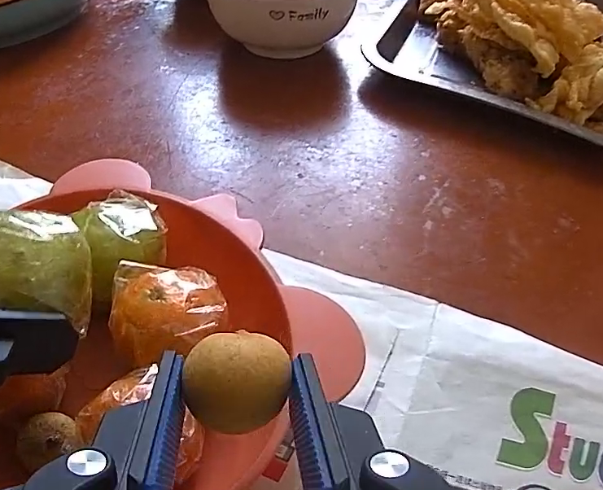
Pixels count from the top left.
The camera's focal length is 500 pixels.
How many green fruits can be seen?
Two green fruits
What's the camera's distance to point (x=259, y=42) in centimeters?
32.3
i need the depth for the brown fruit at (x=236, y=382)
Measure in centimeters.
10.7
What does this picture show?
A gripper holds a round brown fruit above a red bowl of fruit on a reddish-brown table, with a white bowl and a metal tray of fried-looking food behind.
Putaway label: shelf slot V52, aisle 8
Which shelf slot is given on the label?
Slot V52
How far is point (x=172, y=181) from me, looking through this camera in centimeters?
25.0
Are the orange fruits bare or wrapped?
They are wrapped in clear plastic.
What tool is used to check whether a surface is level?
A spirit level
